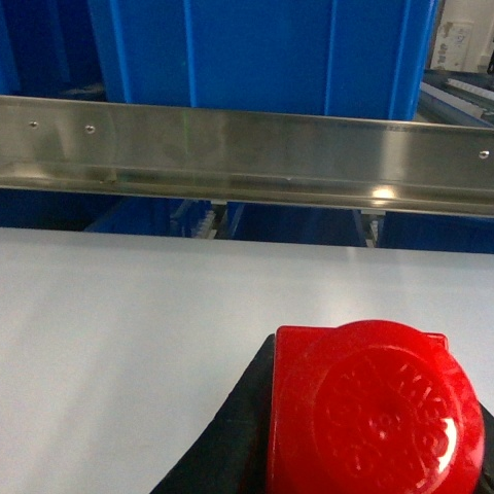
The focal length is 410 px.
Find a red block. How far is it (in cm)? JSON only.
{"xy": [376, 409], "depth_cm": 6.4}
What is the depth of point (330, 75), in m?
0.400
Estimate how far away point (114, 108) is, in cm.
40.7
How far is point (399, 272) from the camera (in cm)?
51.8
